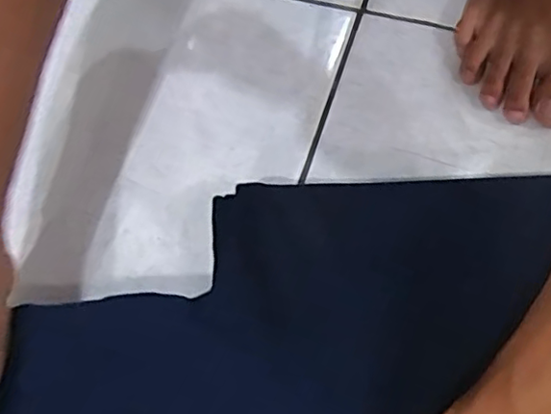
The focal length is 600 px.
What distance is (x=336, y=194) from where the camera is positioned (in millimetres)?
412

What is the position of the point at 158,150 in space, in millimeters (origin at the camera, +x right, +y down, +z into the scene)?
(-78, -43, 452)

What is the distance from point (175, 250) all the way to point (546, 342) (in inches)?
9.97

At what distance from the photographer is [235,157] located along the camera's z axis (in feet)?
1.441

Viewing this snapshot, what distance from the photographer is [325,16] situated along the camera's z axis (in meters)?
0.461

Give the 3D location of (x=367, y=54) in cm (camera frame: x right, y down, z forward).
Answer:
(6.9, -11.5, 43.8)

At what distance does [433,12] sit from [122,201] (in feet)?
0.869

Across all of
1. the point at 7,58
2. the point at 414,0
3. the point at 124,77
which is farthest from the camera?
the point at 124,77

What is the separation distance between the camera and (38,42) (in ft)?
1.215

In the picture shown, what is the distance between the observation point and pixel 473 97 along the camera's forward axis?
0.408 metres

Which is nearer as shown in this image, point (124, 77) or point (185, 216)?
point (185, 216)

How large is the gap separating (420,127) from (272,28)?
5.73 inches

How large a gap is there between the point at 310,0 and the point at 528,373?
0.329 meters

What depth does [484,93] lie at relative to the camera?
1.300ft

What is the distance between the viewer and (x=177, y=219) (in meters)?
0.434

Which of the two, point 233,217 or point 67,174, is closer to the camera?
point 233,217

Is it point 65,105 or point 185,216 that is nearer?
point 185,216

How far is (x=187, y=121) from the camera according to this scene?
1.491ft

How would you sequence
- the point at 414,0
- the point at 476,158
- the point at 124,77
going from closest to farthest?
the point at 476,158 → the point at 414,0 → the point at 124,77

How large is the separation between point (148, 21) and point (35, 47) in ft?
0.490

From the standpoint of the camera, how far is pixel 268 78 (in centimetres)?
45.7

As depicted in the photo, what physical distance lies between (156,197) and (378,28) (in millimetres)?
200

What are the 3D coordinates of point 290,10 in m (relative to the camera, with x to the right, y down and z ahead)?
(0.012, -0.157, 0.469)
